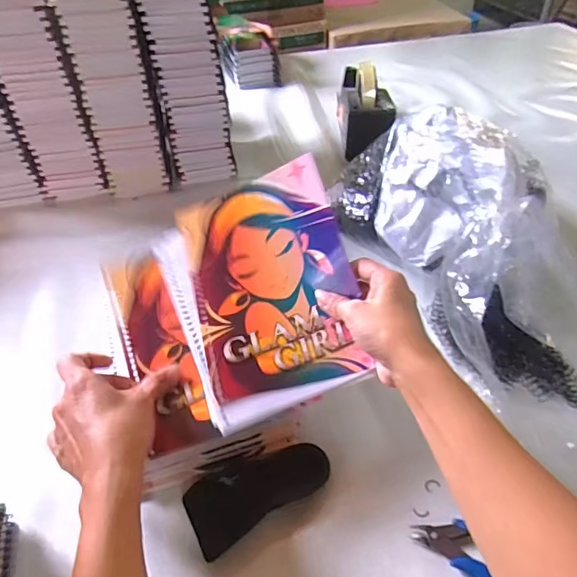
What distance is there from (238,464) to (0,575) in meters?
0.188

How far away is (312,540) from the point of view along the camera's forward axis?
36.9 cm

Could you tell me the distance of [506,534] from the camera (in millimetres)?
275

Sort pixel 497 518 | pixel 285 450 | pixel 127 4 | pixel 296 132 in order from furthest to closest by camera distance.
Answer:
pixel 296 132 > pixel 127 4 > pixel 285 450 > pixel 497 518

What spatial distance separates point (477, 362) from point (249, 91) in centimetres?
78.2

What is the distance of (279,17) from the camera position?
5.331 ft

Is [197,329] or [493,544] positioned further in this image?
[197,329]

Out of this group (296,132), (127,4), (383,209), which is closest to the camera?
(383,209)

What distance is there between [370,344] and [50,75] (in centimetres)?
56.8

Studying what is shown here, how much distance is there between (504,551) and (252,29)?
1.076 meters

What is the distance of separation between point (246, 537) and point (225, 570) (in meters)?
0.027

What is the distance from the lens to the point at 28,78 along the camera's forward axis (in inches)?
24.60

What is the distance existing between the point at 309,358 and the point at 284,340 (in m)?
0.027

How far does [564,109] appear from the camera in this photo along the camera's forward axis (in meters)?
0.907

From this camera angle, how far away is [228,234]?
453 millimetres

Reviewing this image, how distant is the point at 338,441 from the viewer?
42.2 centimetres

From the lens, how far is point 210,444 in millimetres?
418

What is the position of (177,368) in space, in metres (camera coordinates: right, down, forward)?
(-0.095, 0.069, 0.405)

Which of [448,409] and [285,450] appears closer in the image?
[448,409]

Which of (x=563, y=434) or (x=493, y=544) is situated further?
(x=563, y=434)

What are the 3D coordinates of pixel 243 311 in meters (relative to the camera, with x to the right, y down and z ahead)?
(-0.041, 0.021, 0.428)

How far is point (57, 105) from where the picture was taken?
0.652 metres

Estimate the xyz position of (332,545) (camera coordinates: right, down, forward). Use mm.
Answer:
(34, 199, 366)
